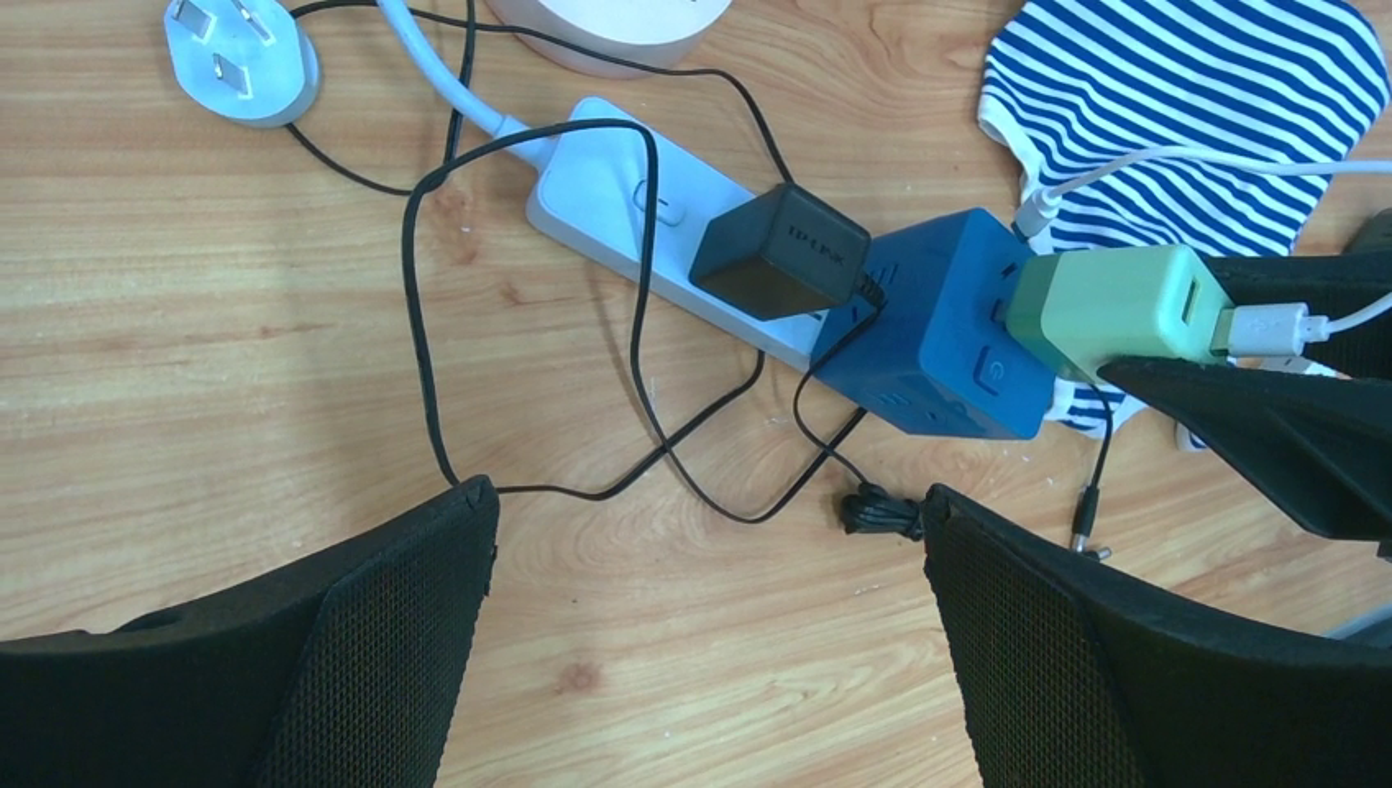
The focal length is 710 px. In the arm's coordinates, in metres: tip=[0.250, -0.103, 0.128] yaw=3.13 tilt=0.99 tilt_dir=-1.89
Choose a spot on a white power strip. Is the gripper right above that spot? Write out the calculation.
White power strip: at (586, 196)
Where the gripper would land: (571, 463)
Offset right in the image ≈ -0.005 m (measured in the arm's xy plane; from this camera angle, the point appears right of the landing spot)
Offset up in the image ≈ 0.088 m
Image right, in the arm's axes = (cos(yaw), sin(yaw)) = (cos(3.13), sin(3.13)) = (-1.000, 0.012)
Image up, in the arm's axes = (-sin(yaw), cos(yaw)) = (-0.012, -1.000)
Move = offset right * image right + offset up * image up = -0.005 * (-1.000, 0.012) + 0.088 * (-0.012, -1.000) = (0.004, -0.088) m
Goal = tip + move = (0.250, -0.103) + (0.004, -0.088) = (0.254, -0.191) m
Length of the move = sqrt(0.004^2 + (-0.088)^2) = 0.088 m
Lined up (within 0.02 m)? 0.088 >= 0.02, so no
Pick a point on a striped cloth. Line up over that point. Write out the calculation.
Striped cloth: at (1250, 77)
Where the gripper would land: (571, 463)
Offset right in the image ≈ 0.336 m
Offset up in the image ≈ 0.201 m
Image right, in the arm's axes = (cos(yaw), sin(yaw)) = (cos(3.13), sin(3.13)) = (-1.000, 0.012)
Image up, in the arm's axes = (-sin(yaw), cos(yaw)) = (-0.012, -1.000)
Move = offset right * image right + offset up * image up = 0.336 * (-1.000, 0.012) + 0.201 * (-0.012, -1.000) = (-0.338, -0.197) m
Goal = tip + move = (0.250, -0.103) + (-0.338, -0.197) = (-0.088, -0.300) m
Length of the move = sqrt((-0.338)^2 + (-0.197)^2) = 0.391 m
Lined up to begin with (within 0.02 m)? 0.391 >= 0.02, so no
